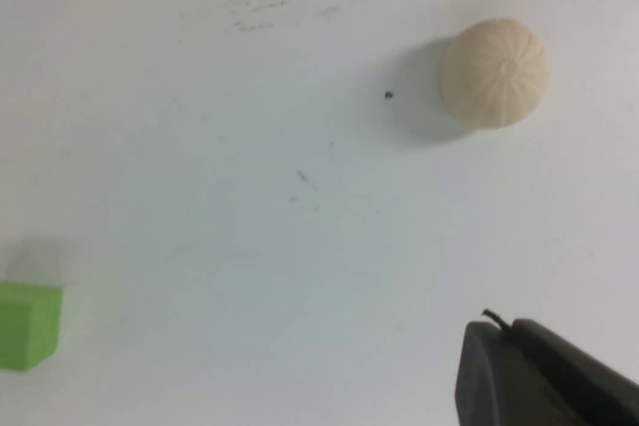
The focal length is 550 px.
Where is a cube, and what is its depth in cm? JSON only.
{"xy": [13, 309], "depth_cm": 27.6}
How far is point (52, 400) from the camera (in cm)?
31.5
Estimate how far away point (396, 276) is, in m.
0.302
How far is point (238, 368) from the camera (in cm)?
30.9
